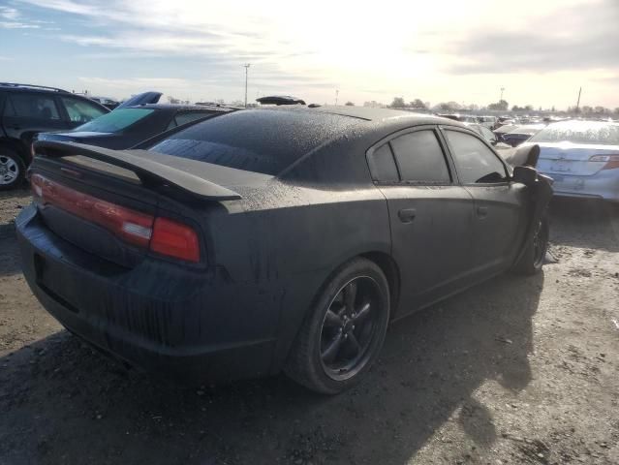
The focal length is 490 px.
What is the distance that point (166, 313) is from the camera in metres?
1.93

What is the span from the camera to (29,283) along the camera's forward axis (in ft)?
8.73

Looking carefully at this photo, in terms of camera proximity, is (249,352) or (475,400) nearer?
(249,352)

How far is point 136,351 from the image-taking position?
2.04 metres

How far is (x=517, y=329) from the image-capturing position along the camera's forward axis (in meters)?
3.69

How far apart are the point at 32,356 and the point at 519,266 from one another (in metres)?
4.09

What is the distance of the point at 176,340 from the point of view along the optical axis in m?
1.97

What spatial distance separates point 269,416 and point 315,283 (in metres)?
0.76

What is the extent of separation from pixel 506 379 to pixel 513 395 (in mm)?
183

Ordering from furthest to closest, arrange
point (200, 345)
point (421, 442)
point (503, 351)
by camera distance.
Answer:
point (503, 351) → point (421, 442) → point (200, 345)

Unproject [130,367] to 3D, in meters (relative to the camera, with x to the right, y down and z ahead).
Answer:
(-0.81, 0.61, 2.21)

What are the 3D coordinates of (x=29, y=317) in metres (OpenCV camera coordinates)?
(-1.91, 0.58, 3.34)

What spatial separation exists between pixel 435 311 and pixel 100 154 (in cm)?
278

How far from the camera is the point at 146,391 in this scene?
2.61 m

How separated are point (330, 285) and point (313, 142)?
2.59 feet

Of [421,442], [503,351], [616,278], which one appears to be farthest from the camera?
[616,278]

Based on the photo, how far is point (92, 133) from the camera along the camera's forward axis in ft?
19.1

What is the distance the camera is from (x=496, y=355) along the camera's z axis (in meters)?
3.29

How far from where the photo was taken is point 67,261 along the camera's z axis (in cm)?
228

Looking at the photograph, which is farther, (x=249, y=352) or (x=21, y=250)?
(x=21, y=250)

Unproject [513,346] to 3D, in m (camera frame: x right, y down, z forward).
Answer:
(1.43, 0.79, 3.43)

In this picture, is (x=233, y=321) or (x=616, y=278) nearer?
(x=233, y=321)

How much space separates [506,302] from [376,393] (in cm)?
196
